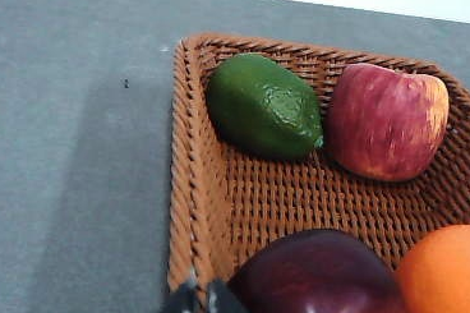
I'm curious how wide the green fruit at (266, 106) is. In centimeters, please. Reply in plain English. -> A gripper closing on the green fruit at (266, 106) needs an opening of about 6.0 cm.
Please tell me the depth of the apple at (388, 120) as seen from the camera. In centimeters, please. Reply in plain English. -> From the lens, the apple at (388, 120) is about 33.5 cm away.
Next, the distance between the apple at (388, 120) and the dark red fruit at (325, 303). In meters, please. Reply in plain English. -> The Euclidean distance from the apple at (388, 120) to the dark red fruit at (325, 303) measures 0.166 m.
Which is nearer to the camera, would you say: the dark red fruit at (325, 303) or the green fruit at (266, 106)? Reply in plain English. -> Between the dark red fruit at (325, 303) and the green fruit at (266, 106), the lens is nearest to the dark red fruit.
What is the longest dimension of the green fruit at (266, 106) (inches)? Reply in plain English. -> Tip to tip, the green fruit at (266, 106) measures about 3.3 in.
